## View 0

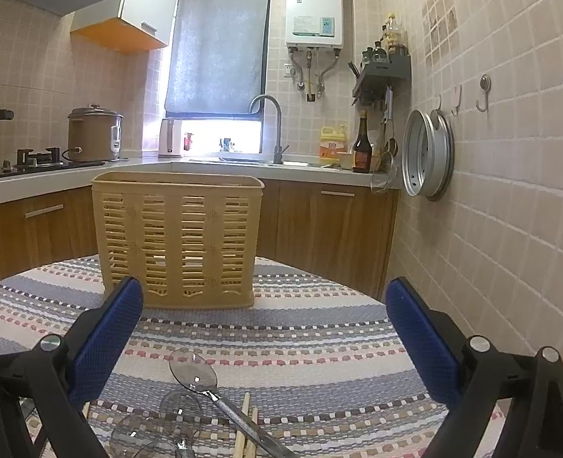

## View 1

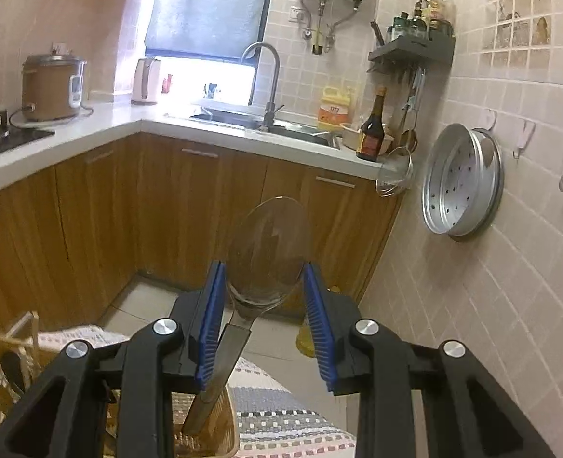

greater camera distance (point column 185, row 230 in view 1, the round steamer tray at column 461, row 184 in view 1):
Point column 185, row 230 in view 1
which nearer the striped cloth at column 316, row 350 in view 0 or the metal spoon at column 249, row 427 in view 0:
The metal spoon
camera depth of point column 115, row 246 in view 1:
1067 mm
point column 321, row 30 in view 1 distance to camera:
1233 mm
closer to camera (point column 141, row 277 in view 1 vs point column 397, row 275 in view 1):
Point column 397, row 275 in view 1
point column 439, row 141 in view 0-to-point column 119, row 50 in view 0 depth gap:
706 mm
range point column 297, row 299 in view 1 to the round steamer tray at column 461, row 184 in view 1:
875 mm
